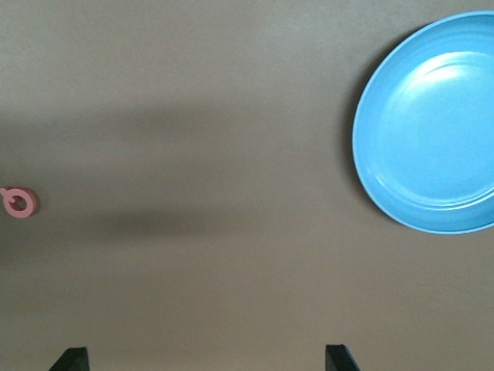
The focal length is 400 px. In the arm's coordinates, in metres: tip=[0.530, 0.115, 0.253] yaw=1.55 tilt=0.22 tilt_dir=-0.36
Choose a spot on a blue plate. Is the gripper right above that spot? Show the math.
Blue plate: at (463, 121)
Going straight down, the gripper lands at: (240, 183)
Error right in the picture ≈ 0.211 m
Error up in the picture ≈ 0.063 m
Picture right, in the arm's axes = (cos(yaw), sin(yaw)) = (cos(1.55), sin(1.55)) = (0.021, 1.000)
Picture up, in the arm's axes = (-sin(yaw), cos(yaw)) = (-1.000, 0.021)
Move = error right × picture right + error up × picture up = 0.211 × (0.021, 1.000) + 0.063 × (-1.000, 0.021) = (-0.059, 0.212) m
Target = tip + move = (0.530, 0.115) + (-0.059, 0.212) = (0.471, 0.327) m
Distance to move = √((-0.059)² + 0.212²) = 0.220 m
Lined up (within 0.02 m)? 0.220 ≥ 0.02, so no
